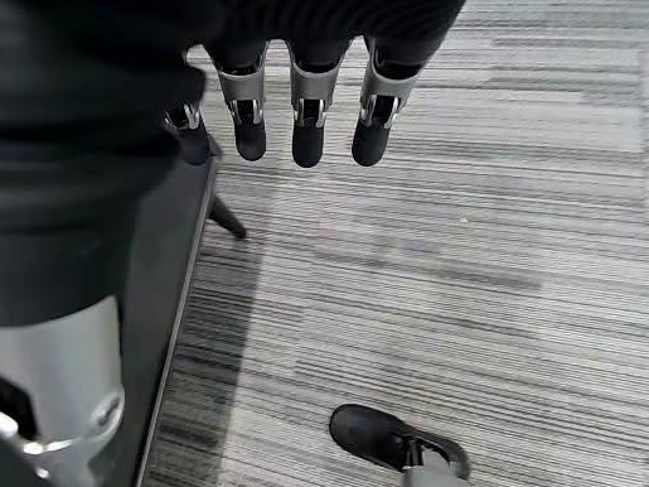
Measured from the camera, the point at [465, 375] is 22 inches away.
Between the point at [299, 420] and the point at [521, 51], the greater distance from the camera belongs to the point at [521, 51].
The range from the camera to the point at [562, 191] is 24 inches.
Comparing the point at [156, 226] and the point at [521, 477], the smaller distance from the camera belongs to the point at [156, 226].
